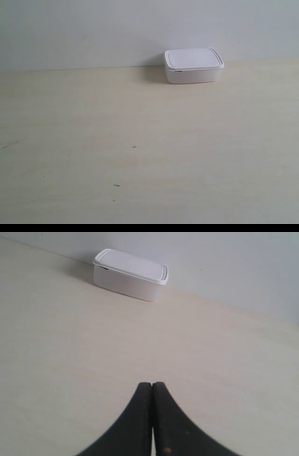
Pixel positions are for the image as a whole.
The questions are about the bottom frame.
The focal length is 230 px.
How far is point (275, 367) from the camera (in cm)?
48.0
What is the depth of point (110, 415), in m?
0.296
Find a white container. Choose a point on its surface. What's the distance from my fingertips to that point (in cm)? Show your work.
Where the fingertips would meet: at (151, 400), depth ≈ 12.0 cm
White container: at (130, 275), depth ≈ 54.8 cm
Ahead = object depth - fingertip depth = 54.8 - 12.0 = 42.8 cm
Right of the fingertips ≈ -4.5 cm
Down from the fingertips ≈ -17.7 cm
Total distance = sqrt(ahead^2 + right^2 + down^2) = sqrt(42.8^2 + (-4.5)^2 + (-17.7)^2) = 46.5 cm
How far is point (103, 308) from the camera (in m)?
0.496
